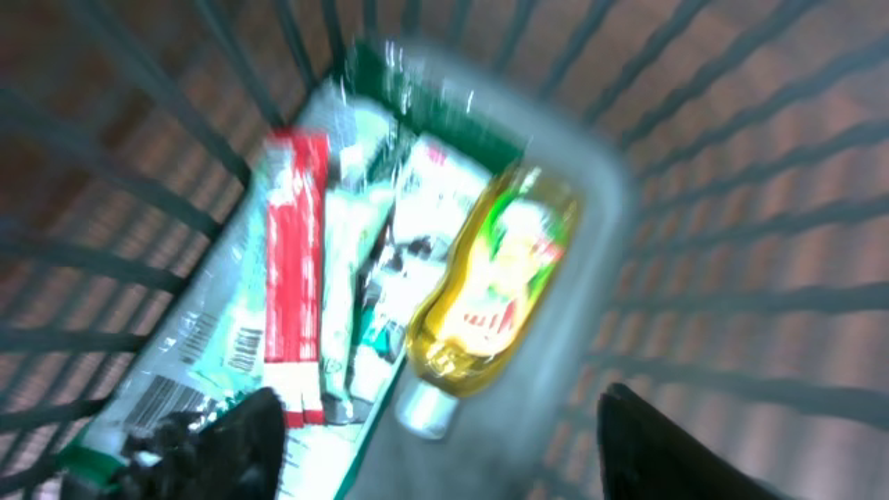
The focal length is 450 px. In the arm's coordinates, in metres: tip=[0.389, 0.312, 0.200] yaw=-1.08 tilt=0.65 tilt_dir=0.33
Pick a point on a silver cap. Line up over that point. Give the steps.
Silver cap: pixel (424, 404)
Spot straight below the gripper: (407, 362)
Gap right in the image ≈ 0.011 m
Gap up in the image ≈ -0.023 m
Image right, in the arm's axes = (cos(yaw), sin(yaw)) = (cos(-1.08), sin(-1.08)) = (0.471, -0.882)
Image up, in the arm's axes = (-sin(yaw), cos(yaw)) = (0.882, 0.471)
Move = gap right × image right + gap up × image up = 0.011 × (0.471, -0.882) + (-0.023) × (0.882, 0.471) = (-0.015, -0.021) m
Target = tip + move = (0.389, 0.312) + (-0.015, -0.021) = (0.374, 0.291) m
Distance to move = √((-0.015)² + (-0.021)²) = 0.026 m
Lined up before moving (within 0.02 m)? 0.026 ≥ 0.02, so no
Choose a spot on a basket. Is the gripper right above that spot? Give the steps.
Basket: pixel (729, 89)
Spot straight below the gripper: (407, 362)
Gap right in the image ≈ 0.154 m
Gap up in the image ≈ 0.137 m
Image right, in the arm's axes = (cos(yaw), sin(yaw)) = (cos(-1.08), sin(-1.08)) = (0.471, -0.882)
Image up, in the arm's axes = (-sin(yaw), cos(yaw)) = (0.882, 0.471)
Move = gap right × image right + gap up × image up = 0.154 × (0.471, -0.882) + 0.137 × (0.882, 0.471) = (0.193, -0.071) m
Target = tip + move = (0.389, 0.312) + (0.193, -0.071) = (0.582, 0.241) m
Distance to move = √(0.193² + (-0.071)²) = 0.206 m
Lined up (within 0.02 m)? 0.206 ≥ 0.02, so no
